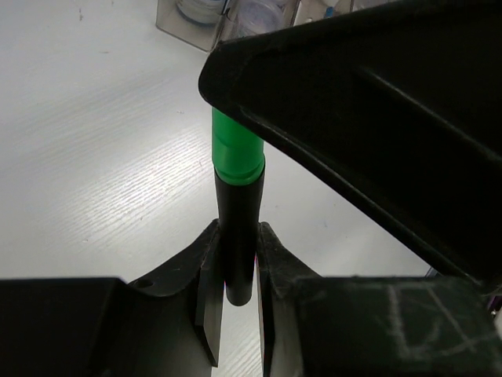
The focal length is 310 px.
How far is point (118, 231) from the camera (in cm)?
28.7
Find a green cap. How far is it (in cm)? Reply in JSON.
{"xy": [238, 148], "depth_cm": 8.4}
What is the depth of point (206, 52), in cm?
39.6
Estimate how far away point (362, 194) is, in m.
0.07
